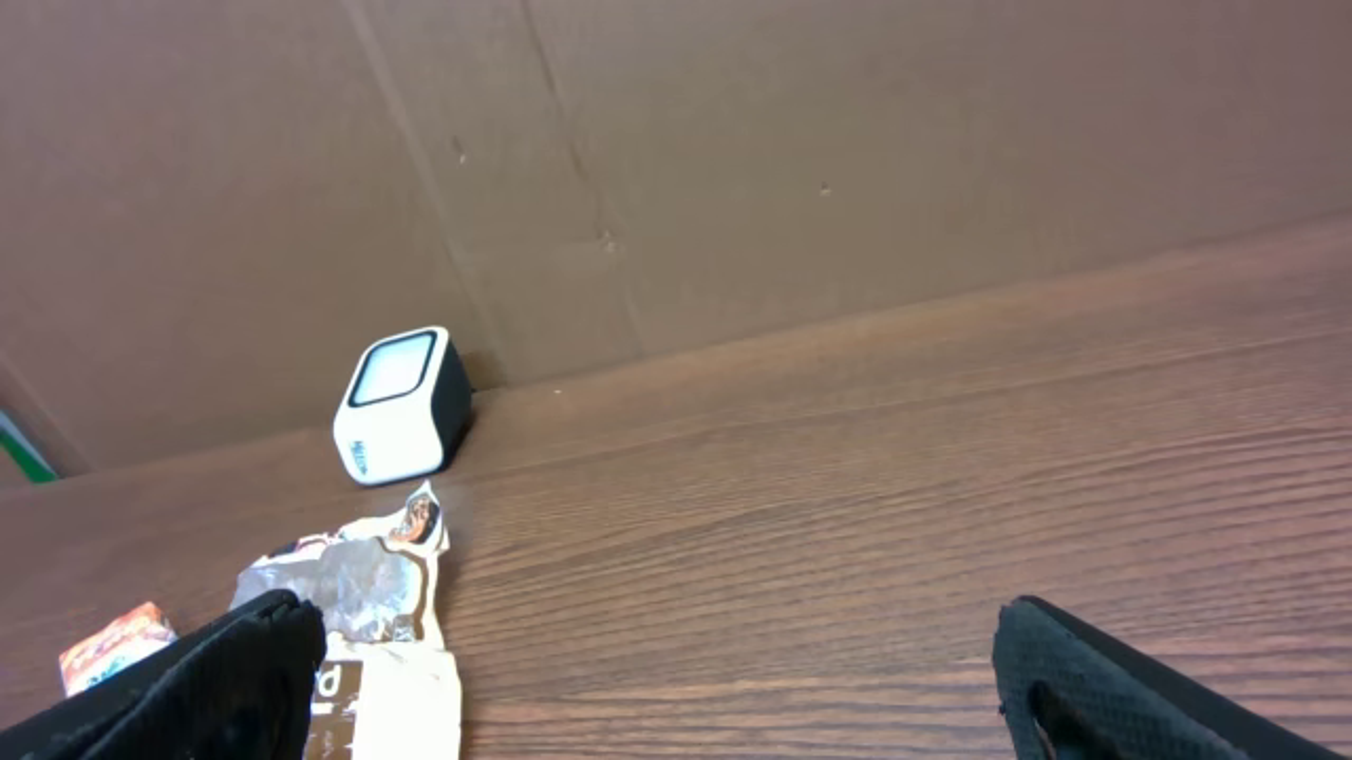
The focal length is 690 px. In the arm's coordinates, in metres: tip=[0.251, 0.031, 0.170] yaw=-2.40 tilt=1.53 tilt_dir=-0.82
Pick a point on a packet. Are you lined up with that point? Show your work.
Packet: at (360, 568)
Where the gripper would land if lowered vertically: below the image
Offset right in the image ≈ -0.234 m
Offset up in the image ≈ 0.239 m
Image right, in the arm's axes = (cos(yaw), sin(yaw)) = (cos(-2.40), sin(-2.40)) = (-0.737, -0.675)
Image up, in the arm's axes = (-sin(yaw), cos(yaw)) = (0.675, -0.737)
Move = offset right * image right + offset up * image up = -0.234 * (-0.737, -0.675) + 0.239 * (0.675, -0.737) = (0.334, -0.018) m
New position = tip + move = (0.251, 0.031) + (0.334, -0.018) = (0.585, 0.013) m
Distance to move = sqrt(0.334^2 + (-0.018)^2) = 0.334 m
Lined up (within 0.02 m)? 0.334 >= 0.02, so no
